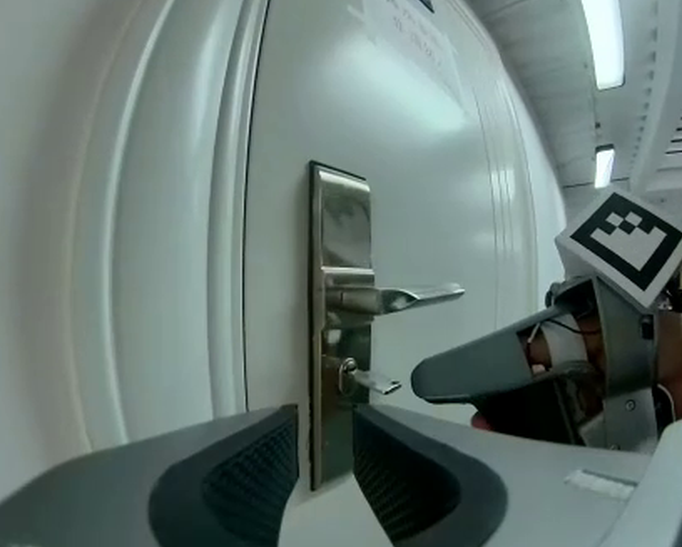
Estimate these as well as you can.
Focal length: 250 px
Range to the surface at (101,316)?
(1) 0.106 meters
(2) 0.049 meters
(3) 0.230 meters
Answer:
(1) 0.106 meters
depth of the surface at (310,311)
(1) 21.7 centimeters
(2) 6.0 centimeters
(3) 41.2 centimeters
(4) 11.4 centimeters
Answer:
(1) 21.7 centimeters
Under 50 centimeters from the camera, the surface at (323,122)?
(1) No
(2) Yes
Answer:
(2) Yes
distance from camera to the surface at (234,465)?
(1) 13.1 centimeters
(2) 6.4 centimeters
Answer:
(2) 6.4 centimeters
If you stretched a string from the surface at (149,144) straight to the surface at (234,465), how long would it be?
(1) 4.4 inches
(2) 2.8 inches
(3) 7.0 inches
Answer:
(3) 7.0 inches
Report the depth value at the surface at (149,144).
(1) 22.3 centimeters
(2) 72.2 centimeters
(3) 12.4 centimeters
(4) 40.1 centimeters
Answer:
(3) 12.4 centimeters
